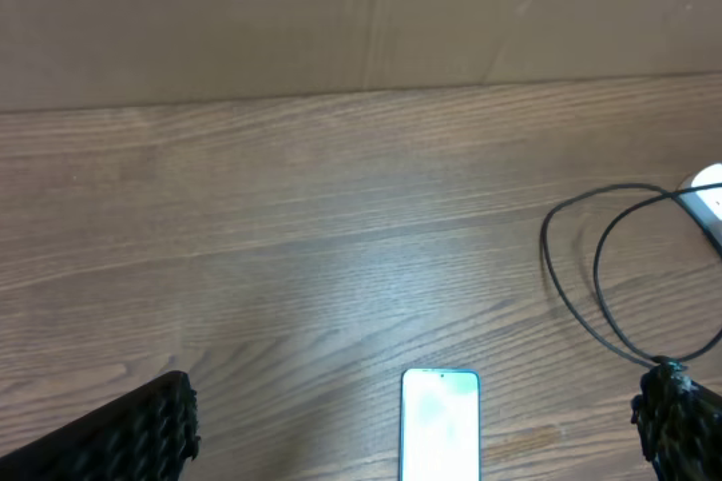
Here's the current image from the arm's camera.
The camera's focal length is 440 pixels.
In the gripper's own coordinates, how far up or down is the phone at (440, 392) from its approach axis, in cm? 24 cm down
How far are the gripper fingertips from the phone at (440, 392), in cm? 34 cm
